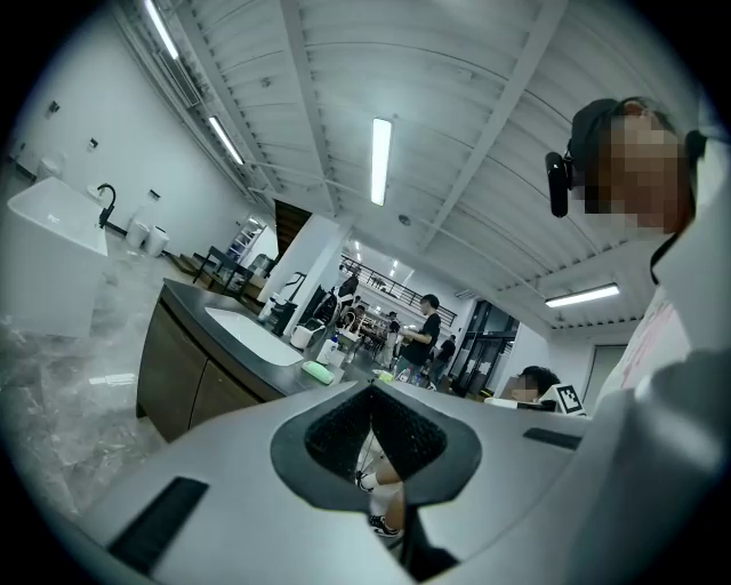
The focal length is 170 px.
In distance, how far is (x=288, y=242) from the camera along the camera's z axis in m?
4.574

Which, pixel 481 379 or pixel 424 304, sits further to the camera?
pixel 481 379

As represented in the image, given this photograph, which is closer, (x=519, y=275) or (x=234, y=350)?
(x=234, y=350)

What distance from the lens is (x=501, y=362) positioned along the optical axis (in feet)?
14.559

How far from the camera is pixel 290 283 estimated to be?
348.5cm

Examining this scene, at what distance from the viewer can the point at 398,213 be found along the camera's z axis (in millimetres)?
2667

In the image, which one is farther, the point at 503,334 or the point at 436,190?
the point at 503,334

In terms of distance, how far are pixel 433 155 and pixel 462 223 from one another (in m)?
1.023

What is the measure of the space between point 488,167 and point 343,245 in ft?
8.825

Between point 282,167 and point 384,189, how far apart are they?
215.3 centimetres

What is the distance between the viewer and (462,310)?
588.0cm

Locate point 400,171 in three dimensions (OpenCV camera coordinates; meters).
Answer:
(0.413, -1.560, 1.891)

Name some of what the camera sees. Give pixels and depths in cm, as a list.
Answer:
- soap (320,371): 59.8 cm

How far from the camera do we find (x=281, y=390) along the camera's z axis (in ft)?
1.275

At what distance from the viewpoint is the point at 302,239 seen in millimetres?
3500

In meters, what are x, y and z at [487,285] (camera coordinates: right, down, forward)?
(2.328, -0.195, 2.971)

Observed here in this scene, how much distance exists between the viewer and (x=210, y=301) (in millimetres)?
628

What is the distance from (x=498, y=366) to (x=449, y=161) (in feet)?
19.152
